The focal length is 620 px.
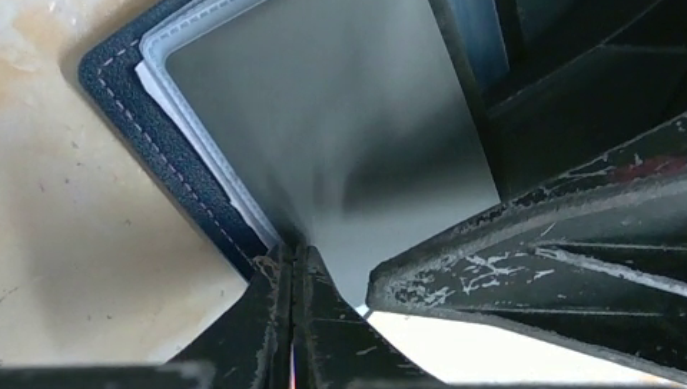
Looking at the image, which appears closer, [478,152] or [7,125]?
[7,125]

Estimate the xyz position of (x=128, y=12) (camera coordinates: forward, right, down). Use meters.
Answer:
(0.117, -0.042, -0.036)

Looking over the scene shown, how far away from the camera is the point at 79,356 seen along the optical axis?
12.8 cm

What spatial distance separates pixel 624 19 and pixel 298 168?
0.245ft

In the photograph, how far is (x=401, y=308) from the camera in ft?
0.439

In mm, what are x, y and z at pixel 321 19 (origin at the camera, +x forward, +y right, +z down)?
(125, -5, -36)

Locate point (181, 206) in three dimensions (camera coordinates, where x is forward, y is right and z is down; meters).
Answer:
(0.134, -0.036, 0.003)

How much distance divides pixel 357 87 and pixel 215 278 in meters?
0.055

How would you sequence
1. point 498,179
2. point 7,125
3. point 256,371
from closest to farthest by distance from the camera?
point 256,371 < point 7,125 < point 498,179

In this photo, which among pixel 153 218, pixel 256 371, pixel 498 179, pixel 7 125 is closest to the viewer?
pixel 256 371

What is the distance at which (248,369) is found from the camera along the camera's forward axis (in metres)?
0.077

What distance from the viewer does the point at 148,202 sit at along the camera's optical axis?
0.425ft

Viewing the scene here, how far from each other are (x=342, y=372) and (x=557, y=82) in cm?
8.9

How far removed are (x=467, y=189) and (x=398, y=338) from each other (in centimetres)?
6.0

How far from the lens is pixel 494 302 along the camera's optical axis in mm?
134

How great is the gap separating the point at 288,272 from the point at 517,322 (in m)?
0.050

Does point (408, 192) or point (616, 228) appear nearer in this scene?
point (616, 228)

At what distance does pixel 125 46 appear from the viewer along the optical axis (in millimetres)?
114

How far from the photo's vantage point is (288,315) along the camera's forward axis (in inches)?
4.05

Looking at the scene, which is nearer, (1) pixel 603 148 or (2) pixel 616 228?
(2) pixel 616 228

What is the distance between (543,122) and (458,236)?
0.040 m

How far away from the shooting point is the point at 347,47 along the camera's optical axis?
0.129 metres

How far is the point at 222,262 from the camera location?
0.474ft
